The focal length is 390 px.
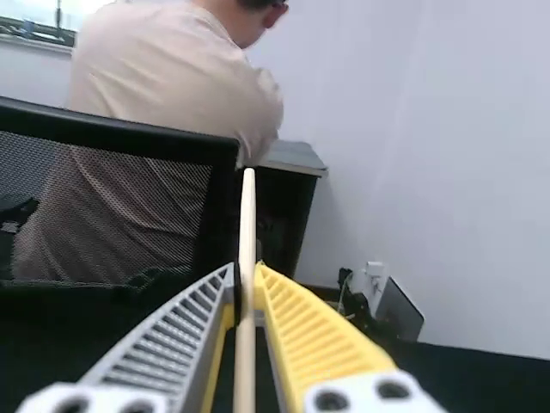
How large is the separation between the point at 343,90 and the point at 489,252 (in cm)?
90.1

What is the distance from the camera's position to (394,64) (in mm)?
1494

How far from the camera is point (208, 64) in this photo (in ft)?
1.962

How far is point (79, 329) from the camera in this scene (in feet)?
1.434

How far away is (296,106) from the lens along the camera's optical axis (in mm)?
1696

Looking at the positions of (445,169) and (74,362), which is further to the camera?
(445,169)

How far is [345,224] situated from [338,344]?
1621 mm

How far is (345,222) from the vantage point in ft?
5.510

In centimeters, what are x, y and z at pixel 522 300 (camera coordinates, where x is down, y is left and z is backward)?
(21.3, -55.3, -84.0)

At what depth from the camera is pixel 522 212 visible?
0.862 metres

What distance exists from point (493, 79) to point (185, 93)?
81.5cm

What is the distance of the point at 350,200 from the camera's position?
1.657 metres

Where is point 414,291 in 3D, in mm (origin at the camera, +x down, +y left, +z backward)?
(282, -469, -1234)

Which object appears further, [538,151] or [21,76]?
[21,76]

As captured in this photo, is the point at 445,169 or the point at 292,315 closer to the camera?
the point at 292,315

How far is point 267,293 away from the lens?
0.119 m

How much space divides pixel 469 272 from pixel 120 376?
42.86 inches

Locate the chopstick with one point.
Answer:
(247,233)
